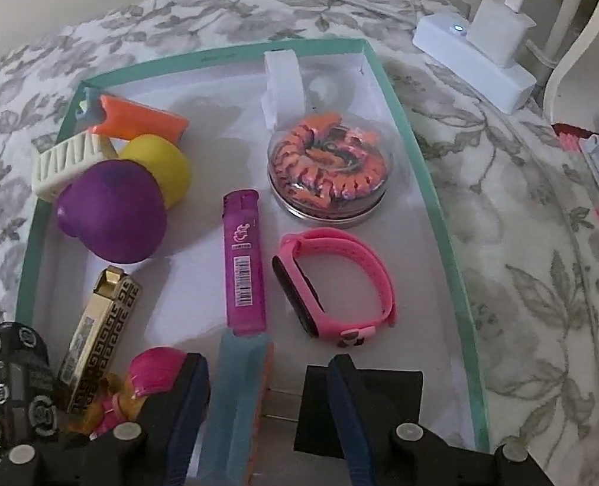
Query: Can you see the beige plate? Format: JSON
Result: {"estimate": false}
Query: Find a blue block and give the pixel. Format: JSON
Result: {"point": [235, 419]}
